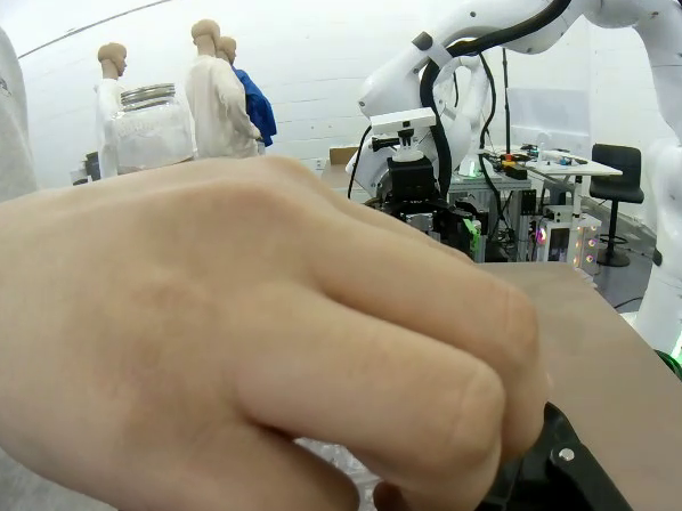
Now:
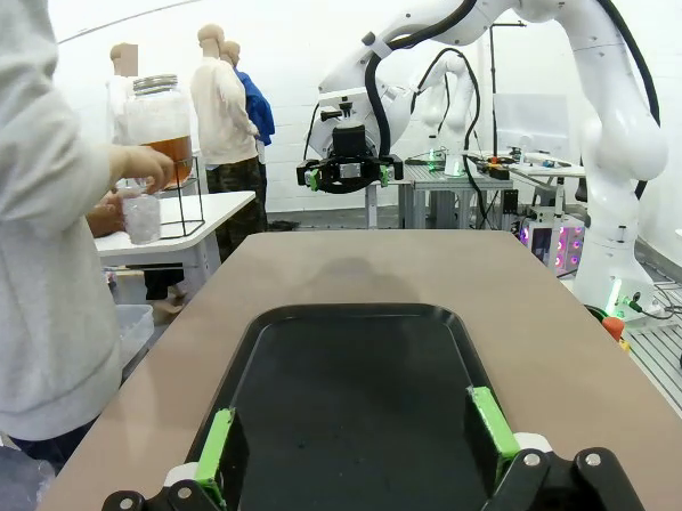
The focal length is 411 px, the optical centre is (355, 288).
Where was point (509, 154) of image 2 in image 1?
[522, 150]
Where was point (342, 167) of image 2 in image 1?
[410, 218]
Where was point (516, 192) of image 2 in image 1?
[533, 192]
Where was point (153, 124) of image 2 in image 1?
[149, 145]
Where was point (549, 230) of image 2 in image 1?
[566, 231]
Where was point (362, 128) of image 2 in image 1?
[426, 162]
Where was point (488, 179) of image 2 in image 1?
[505, 179]
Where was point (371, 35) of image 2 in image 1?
[426, 37]
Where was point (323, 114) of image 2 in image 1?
[375, 142]
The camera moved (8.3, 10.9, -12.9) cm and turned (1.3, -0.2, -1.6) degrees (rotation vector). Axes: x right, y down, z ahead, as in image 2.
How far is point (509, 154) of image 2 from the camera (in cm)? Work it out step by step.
Same point in image 1: (522, 150)
Lens distortion: too large to triangulate
Depth by eye ≈ 278.3 cm
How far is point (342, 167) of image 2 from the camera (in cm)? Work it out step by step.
Same point in image 1: (410, 218)
Lens distortion: small
Without the rotation = (410, 218) rotated by (-1.3, 0.2, 1.6) degrees = (413, 229)
Parallax in x = 413 − 342 = 71 px
Pixels from centre = 413 − 355 = 58 px
Depth = (focal length × move right − pixels from centre × move ahead) ÷ parallax = (411 × 8.3 − 58 × (-12.9)) ÷ 71 = (3411.3 − (-748.2)) ÷ 71 = 4159.5 ÷ 71 = 58.6 cm
